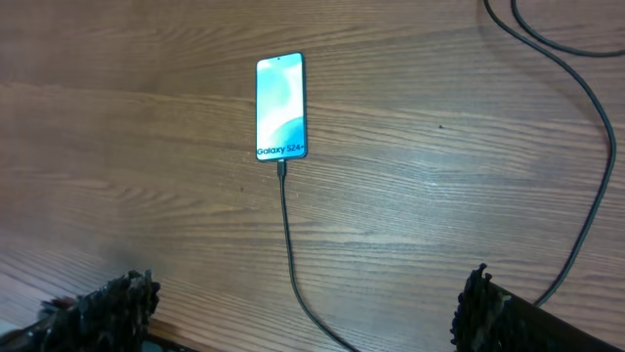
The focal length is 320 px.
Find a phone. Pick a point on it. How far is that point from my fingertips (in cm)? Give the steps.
Where the fingertips would meet: at (309, 291), depth ≈ 9.5 cm
Phone: at (280, 77), depth ≈ 46.4 cm
Forward = object depth − fingertip depth = 46.4 − 9.5 = 36.9 cm
Right of the fingertips ≈ -4.2 cm
Down from the fingertips ≈ -17.7 cm
Total distance = √(forward² + right² + down²) = √(36.9² + (-4.2)² + (-17.7)²) = 41.1 cm
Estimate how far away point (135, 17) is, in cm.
58.5
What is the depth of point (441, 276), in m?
0.367
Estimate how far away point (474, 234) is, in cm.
36.5
